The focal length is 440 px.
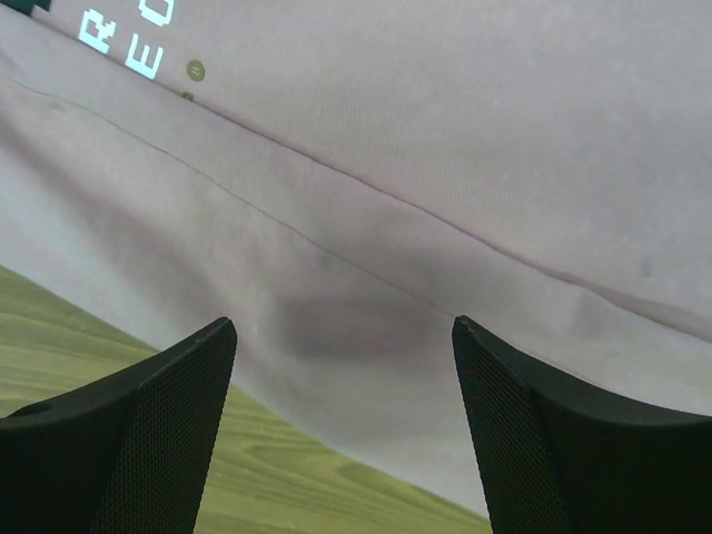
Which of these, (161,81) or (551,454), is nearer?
(551,454)

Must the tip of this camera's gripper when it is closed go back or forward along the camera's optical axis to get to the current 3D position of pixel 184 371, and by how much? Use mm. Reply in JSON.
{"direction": "back", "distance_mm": 44}

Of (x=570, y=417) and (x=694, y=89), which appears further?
(x=694, y=89)

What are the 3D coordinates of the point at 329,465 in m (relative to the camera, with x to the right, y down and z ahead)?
(-0.014, 0.093, 0.206)

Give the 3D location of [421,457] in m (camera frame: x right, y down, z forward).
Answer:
(0.028, 0.085, 0.197)

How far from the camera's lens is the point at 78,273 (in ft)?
0.644

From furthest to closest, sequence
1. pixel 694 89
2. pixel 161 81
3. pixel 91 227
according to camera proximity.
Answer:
pixel 91 227
pixel 161 81
pixel 694 89

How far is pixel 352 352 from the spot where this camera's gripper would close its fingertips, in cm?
4.1

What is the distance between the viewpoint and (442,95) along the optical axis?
154 millimetres

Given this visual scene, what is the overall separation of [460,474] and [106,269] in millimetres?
184

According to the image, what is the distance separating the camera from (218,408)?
0.131m

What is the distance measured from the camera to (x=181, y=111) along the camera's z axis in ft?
0.555

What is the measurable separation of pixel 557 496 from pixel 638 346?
0.124m

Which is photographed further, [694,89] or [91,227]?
[91,227]

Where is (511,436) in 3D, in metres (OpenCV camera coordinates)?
(0.032, 0.035, 0.092)

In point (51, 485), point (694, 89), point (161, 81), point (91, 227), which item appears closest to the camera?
point (51, 485)

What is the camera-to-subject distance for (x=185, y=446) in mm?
105

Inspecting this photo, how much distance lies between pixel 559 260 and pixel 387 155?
0.076m

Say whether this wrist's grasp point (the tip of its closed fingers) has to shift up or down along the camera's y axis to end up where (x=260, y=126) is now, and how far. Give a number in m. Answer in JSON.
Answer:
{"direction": "up", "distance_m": 0.074}

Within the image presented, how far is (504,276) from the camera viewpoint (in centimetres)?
16.8

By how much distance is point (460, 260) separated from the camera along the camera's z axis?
0.556 ft

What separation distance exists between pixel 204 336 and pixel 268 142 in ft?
0.264

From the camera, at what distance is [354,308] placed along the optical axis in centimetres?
18.1

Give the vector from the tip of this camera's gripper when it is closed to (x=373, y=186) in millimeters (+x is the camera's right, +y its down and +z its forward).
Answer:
(11, -51, 18)

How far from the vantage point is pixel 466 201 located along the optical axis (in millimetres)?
163

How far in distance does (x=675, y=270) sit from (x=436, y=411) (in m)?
0.107
